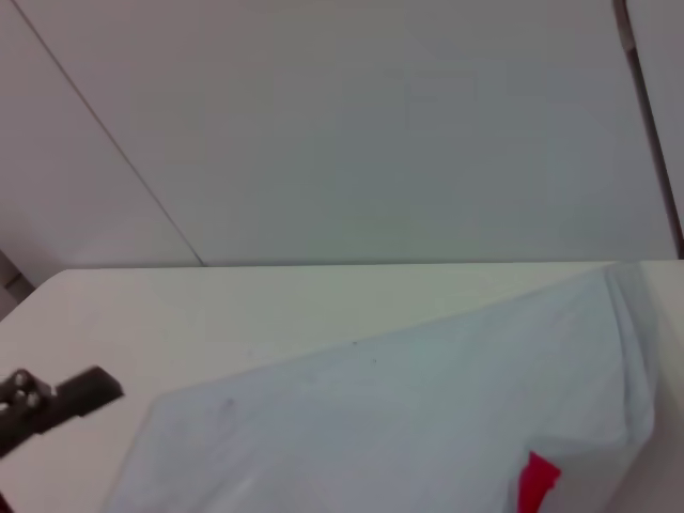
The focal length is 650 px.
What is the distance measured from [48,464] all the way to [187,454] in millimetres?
129

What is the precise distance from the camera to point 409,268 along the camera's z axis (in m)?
0.435

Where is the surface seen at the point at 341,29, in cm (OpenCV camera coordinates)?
(-0.4, -11.8, 33.6)

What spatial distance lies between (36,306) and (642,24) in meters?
0.671

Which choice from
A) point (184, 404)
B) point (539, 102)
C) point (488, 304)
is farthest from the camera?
point (184, 404)

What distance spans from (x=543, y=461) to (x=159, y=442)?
24.2cm

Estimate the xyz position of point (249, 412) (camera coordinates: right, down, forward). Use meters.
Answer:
(-0.060, 0.093, 0.389)

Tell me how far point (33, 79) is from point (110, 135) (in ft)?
0.252

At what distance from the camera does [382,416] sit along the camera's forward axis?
0.335 m

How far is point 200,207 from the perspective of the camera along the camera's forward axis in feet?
1.732

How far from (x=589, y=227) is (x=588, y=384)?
9.1cm

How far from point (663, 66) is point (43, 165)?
1.811 ft

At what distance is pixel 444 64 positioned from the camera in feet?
1.049

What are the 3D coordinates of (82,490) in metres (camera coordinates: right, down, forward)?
(-0.165, 0.144, 0.404)

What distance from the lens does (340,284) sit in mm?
460

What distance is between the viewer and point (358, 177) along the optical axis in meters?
0.405

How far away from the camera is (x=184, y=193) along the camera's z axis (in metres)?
0.526

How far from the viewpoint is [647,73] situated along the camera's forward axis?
274mm

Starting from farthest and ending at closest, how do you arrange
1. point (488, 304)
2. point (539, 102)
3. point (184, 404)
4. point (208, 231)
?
point (208, 231)
point (184, 404)
point (488, 304)
point (539, 102)

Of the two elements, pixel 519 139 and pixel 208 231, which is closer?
pixel 519 139

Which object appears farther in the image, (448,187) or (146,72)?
(146,72)

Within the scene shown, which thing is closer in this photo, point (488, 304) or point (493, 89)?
point (493, 89)

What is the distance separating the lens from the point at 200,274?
586 mm
